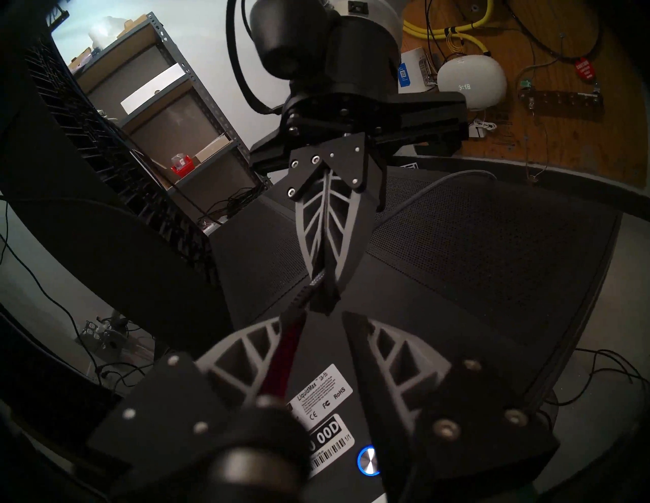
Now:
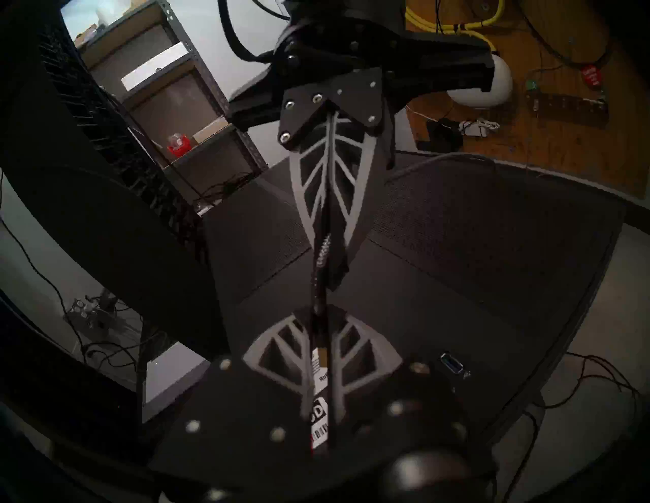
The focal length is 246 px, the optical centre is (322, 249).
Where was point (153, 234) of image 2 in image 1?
[164, 259]
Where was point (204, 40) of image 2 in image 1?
[199, 60]
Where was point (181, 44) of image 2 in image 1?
[178, 65]
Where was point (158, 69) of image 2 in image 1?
[156, 91]
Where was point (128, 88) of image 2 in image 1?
[128, 112]
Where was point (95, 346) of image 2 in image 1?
[109, 367]
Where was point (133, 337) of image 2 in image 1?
[146, 356]
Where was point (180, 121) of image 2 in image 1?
[180, 140]
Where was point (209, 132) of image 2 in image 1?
[211, 151]
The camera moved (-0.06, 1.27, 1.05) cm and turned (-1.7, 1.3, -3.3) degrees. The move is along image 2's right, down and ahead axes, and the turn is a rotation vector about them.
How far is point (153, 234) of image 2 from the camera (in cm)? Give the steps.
In image 1: (164, 259)
Lens distortion: too large to triangulate
Estimated depth ~ 34.2 cm
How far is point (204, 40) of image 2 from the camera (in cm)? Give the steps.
In image 1: (199, 60)
Lens distortion: too large to triangulate
Estimated depth ~ 117.9 cm
